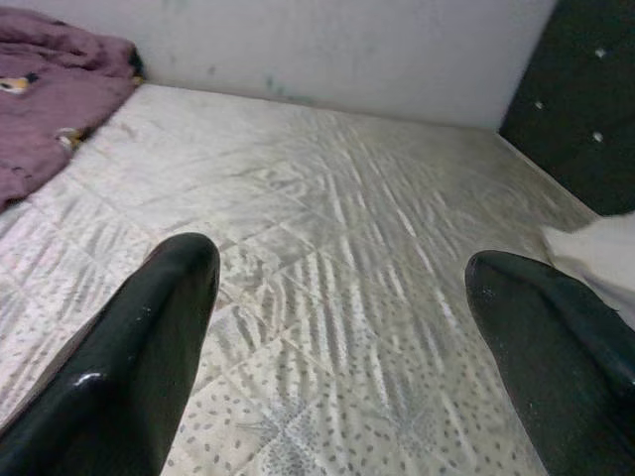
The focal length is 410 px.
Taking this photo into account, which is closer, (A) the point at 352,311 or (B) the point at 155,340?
(B) the point at 155,340

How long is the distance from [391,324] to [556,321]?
54.6 cm

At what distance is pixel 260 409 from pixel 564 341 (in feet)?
1.446

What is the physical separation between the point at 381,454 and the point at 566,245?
0.589 metres

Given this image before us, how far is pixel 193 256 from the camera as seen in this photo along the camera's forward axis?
0.292 feet

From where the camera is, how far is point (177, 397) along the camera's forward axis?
79 millimetres

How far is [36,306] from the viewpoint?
20.39 inches

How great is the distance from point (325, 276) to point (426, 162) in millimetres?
623

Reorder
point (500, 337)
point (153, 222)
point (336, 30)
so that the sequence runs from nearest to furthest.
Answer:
1. point (500, 337)
2. point (153, 222)
3. point (336, 30)

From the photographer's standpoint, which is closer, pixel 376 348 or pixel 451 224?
pixel 376 348

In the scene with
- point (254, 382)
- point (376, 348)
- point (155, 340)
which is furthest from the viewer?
point (376, 348)

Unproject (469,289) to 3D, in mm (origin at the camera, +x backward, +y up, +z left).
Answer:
(-103, -13, -38)

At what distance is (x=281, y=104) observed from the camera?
1314mm

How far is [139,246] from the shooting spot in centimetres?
64.3

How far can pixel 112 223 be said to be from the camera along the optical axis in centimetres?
67.8

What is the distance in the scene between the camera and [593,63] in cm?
109.0

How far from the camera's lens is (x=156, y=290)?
2.87 inches

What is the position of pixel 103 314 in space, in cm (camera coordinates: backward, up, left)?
(-6.8, -1.3, 3.6)

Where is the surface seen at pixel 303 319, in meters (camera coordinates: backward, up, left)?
(-0.578, -0.118, 0.024)

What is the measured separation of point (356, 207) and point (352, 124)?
0.509m

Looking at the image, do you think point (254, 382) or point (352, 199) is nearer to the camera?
point (254, 382)

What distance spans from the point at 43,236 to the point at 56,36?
0.790 metres

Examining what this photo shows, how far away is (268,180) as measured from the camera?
0.885m
